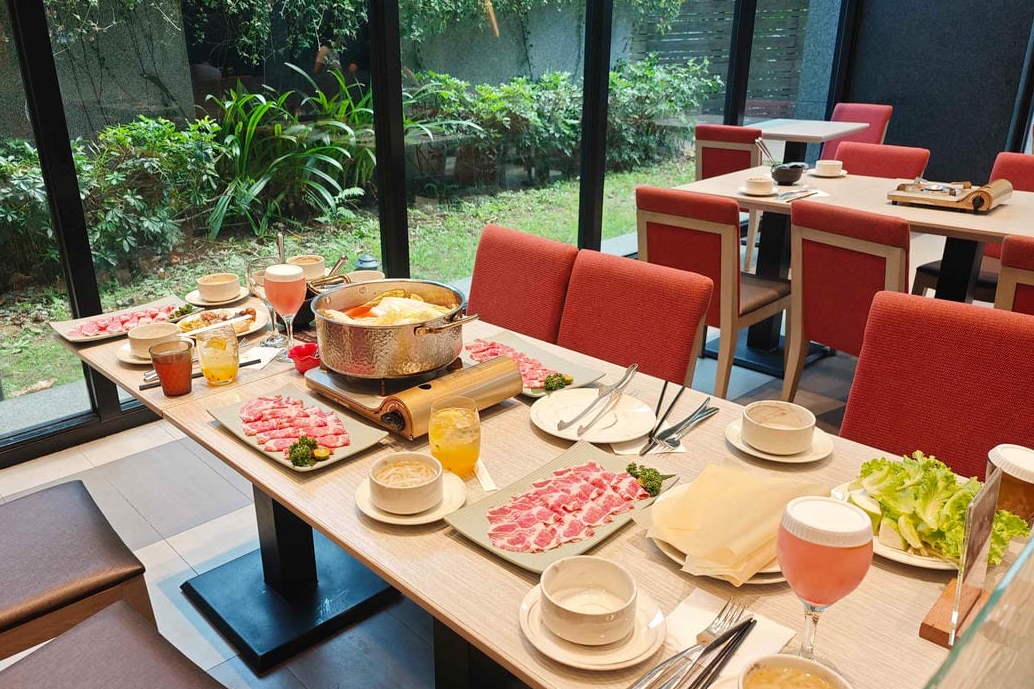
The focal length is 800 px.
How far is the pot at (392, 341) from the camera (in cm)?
144.2
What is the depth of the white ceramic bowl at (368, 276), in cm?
199.0
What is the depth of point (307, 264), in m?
2.122
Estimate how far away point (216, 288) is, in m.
1.978
